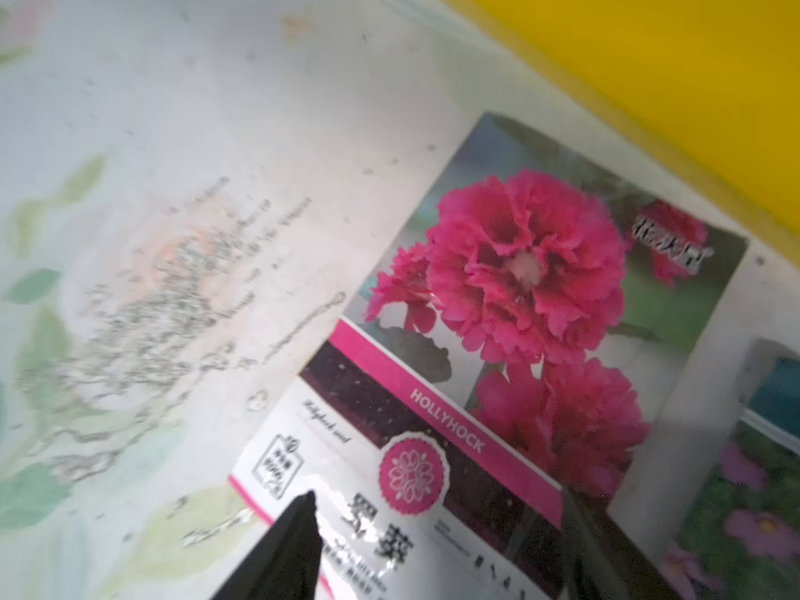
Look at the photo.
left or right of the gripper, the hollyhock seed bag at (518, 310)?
Right.
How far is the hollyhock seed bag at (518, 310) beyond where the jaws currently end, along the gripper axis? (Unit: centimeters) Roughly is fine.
6 centimeters.
